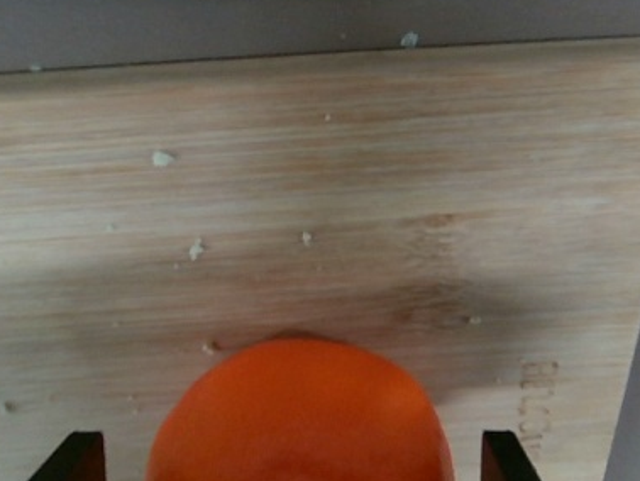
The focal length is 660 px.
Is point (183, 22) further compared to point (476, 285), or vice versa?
point (476, 285)

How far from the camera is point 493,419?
191 mm

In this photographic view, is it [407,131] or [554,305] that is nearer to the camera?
[407,131]

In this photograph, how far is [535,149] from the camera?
0.468ft

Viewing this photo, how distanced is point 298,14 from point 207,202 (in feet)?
0.151

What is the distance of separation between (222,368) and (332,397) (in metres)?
0.029

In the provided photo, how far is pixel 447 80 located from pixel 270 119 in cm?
3.8

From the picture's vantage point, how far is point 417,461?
0.466 ft

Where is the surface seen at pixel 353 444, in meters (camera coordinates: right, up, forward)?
(0.007, -0.042, 0.138)

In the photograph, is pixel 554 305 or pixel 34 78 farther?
pixel 554 305

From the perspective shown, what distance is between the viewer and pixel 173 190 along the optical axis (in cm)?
14.7

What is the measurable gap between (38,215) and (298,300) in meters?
0.064

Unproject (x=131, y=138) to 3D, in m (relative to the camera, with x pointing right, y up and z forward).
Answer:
(-0.040, 0.022, 0.140)

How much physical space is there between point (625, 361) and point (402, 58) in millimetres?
106

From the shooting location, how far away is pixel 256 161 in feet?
0.471

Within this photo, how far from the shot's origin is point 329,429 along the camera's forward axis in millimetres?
139

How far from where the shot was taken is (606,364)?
0.179 meters

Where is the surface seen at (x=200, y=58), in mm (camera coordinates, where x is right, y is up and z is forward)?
(-26, 40, 143)

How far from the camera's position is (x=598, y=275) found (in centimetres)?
16.2

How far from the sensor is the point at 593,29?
0.140 metres

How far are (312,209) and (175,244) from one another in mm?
34
